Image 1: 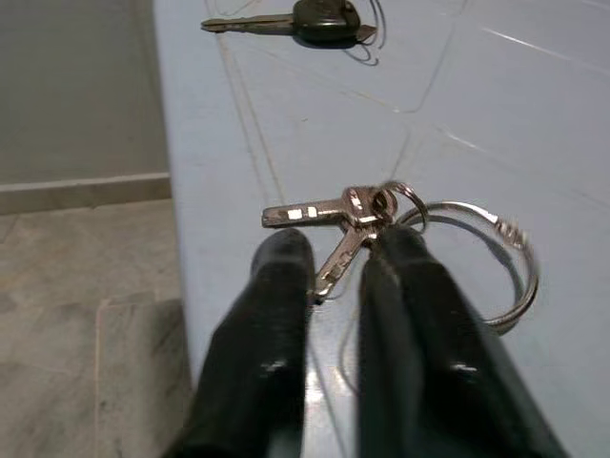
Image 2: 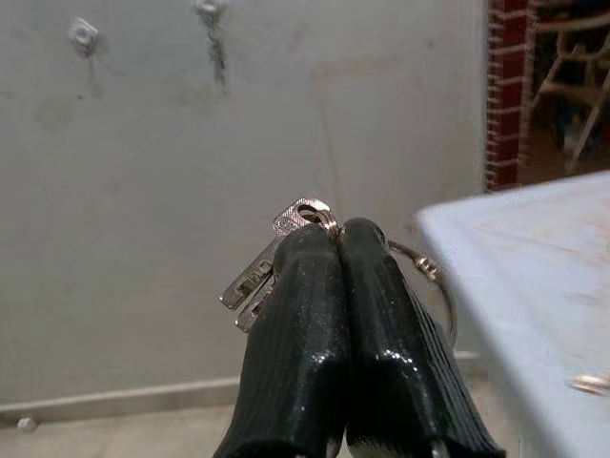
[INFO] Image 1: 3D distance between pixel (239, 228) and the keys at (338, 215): 32 mm
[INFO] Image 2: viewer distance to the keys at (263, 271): 112 mm
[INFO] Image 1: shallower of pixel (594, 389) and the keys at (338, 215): Pixel (594, 389)
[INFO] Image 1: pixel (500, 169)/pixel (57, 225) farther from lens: Pixel (57, 225)
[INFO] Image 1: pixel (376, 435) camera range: 85 mm
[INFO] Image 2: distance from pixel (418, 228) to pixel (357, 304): 301 mm
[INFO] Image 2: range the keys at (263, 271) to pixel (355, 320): 53 mm
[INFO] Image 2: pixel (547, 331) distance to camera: 216 mm
